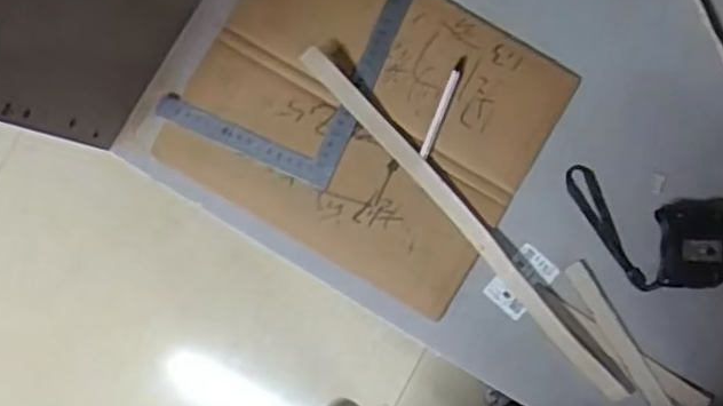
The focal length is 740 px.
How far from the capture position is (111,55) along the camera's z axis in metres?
0.666

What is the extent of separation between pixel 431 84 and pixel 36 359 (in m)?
1.069

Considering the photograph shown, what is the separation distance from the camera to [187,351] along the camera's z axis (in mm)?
1389

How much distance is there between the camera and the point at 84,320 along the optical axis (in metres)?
1.441

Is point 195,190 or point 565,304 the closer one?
point 565,304

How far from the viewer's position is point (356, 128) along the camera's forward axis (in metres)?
0.678

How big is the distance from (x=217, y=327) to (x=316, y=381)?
202 millimetres

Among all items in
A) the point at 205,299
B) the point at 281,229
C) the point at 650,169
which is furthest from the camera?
the point at 205,299

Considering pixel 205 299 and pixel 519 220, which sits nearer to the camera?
pixel 519 220

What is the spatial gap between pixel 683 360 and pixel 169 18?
544 mm

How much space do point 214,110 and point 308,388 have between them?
2.420 ft

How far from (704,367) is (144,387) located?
1.063m

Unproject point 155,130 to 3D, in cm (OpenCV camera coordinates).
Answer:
(-17.9, -6.3, 72.1)

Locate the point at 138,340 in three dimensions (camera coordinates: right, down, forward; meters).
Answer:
(-0.383, 0.248, 1.414)

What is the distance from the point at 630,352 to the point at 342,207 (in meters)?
0.288

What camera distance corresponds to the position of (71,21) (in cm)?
61.2

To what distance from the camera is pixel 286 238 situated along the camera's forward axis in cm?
69.3

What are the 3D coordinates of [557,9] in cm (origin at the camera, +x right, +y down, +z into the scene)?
(18.2, -17.9, 67.1)

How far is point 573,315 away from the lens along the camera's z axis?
63.0 cm

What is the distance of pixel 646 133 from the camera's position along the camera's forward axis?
0.635m

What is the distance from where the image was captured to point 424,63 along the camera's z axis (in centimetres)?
67.1

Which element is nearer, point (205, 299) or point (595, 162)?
point (595, 162)

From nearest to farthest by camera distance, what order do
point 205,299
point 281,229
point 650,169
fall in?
point 650,169 < point 281,229 < point 205,299
